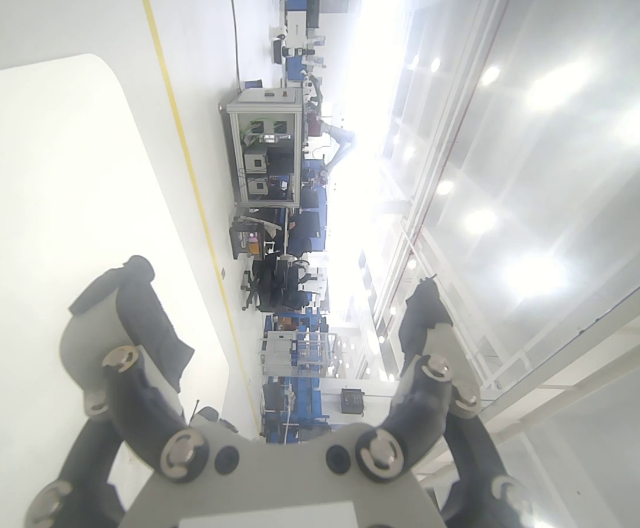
Give me the depth of the spot at pixel (555, 64).
4.8 m.
Depth reading at the spot at pixel (488, 306)?
5.9 m.
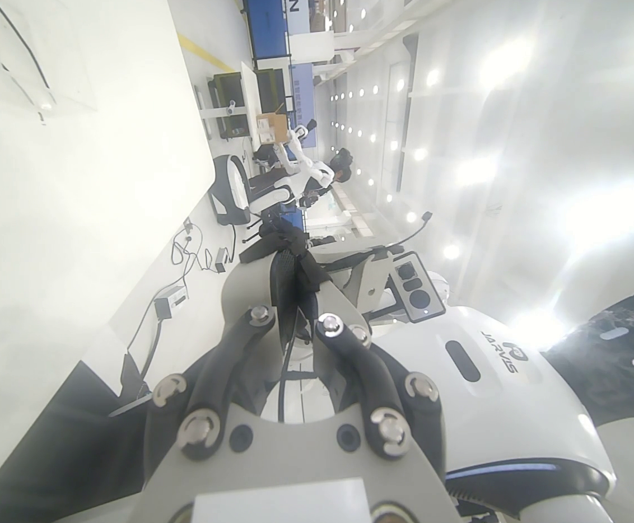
Give me the depth of the spot at pixel (569, 147).
3.2 m.
Depth reading at the spot at pixel (373, 168)?
6.6 m.
